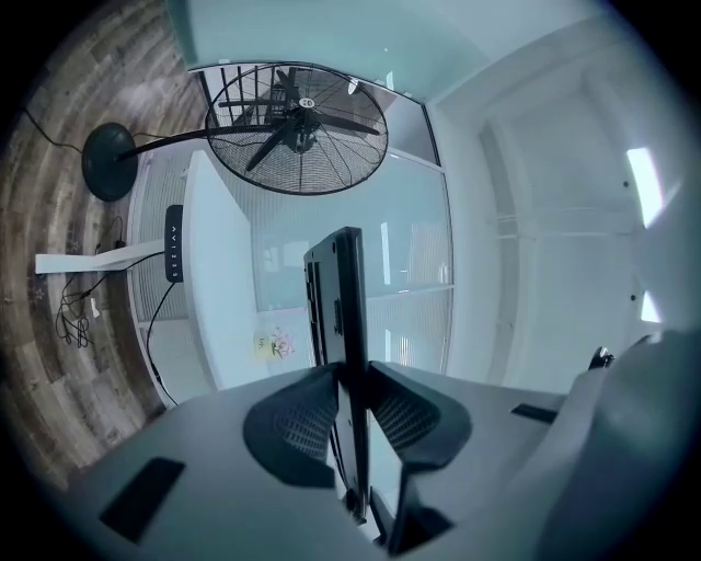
The z-distance from the camera to the point at column 249, row 262 is 72.3 cm.
The range from the camera to the point at column 433, row 307 is 129.6 cm.
Measured from the camera, the point at column 358, row 169 is 60.6 cm away.
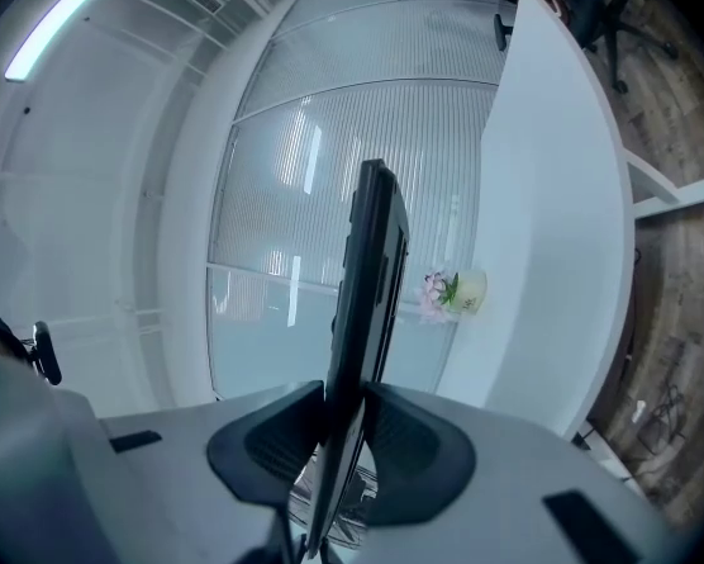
The z-distance from the camera to the point at column 310, row 162 is 84.8 cm.
The range from the camera to the point at column 248, row 178 is 100.6 cm.
Measured from the camera, the point at column 318, row 117 is 81.8 cm away.
